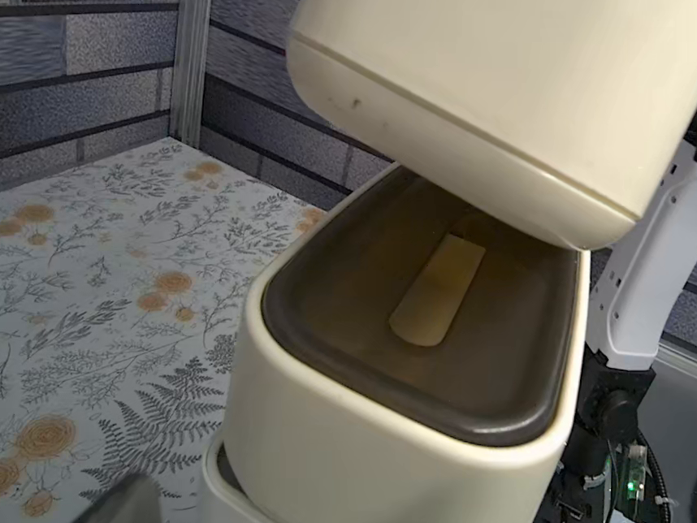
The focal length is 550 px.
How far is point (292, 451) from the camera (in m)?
0.166
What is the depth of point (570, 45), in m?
0.122
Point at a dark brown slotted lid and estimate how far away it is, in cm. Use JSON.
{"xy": [478, 386], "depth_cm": 17.3}
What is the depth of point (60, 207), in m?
0.703
